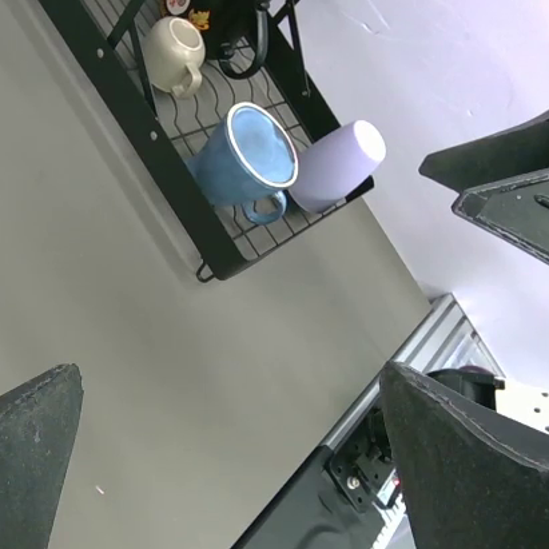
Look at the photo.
Depth estimate for the rack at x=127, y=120, please. A rough figure will do.
0.53 m.

Determine the axial distance between the fingertips and the blue mug. A rough figure will do.
0.36 m.

Figure out whether the blue mug lies left or right of the hand.
Right.

Quick one: lateral offset from the jaws to the rack? A rough figure will do.
0.10 m to the left.

